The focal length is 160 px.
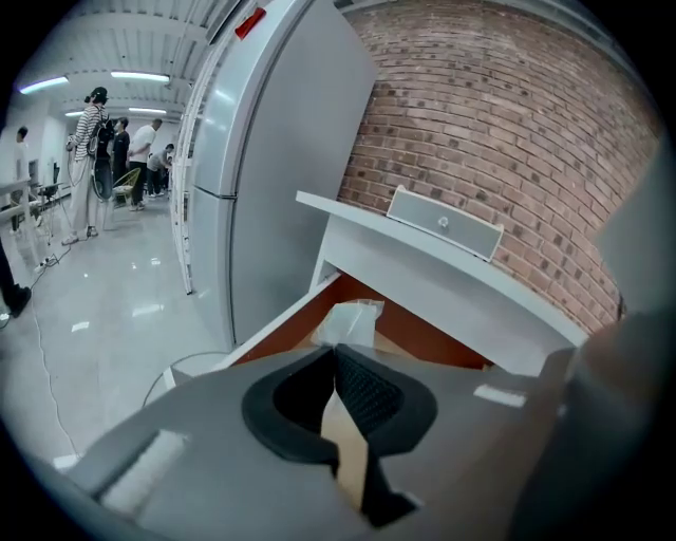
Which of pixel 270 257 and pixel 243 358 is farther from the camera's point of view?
pixel 270 257

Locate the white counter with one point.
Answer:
(445, 276)

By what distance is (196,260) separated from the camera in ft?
1.943

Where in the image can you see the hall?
(99,147)

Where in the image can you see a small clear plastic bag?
(354, 318)

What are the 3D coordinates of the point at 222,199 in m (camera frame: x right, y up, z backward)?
(-0.299, 0.184, -0.351)

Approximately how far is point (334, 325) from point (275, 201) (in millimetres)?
504

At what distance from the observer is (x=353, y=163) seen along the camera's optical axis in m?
0.736

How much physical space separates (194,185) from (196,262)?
0.339 m

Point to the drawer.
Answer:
(423, 332)

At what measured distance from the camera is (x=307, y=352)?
9.3 centimetres

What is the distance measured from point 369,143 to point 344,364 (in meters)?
0.908

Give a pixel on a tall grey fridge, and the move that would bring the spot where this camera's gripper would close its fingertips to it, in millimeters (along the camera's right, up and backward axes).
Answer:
(276,159), offset (-186, 385, -300)

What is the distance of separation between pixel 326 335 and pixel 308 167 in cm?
59.8

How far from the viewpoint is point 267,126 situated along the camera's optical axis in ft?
1.086

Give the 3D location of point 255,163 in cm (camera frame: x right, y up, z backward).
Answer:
(-22.3, 29.4, -36.9)

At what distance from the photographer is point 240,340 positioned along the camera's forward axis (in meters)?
0.646

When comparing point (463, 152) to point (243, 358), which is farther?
point (463, 152)

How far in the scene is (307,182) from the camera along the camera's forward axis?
22.03 inches

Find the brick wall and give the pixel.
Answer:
(508, 127)

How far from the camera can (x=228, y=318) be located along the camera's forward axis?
0.553 metres

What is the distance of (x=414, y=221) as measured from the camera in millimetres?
323

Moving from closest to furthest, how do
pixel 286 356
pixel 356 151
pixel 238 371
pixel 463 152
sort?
pixel 238 371 → pixel 286 356 → pixel 463 152 → pixel 356 151
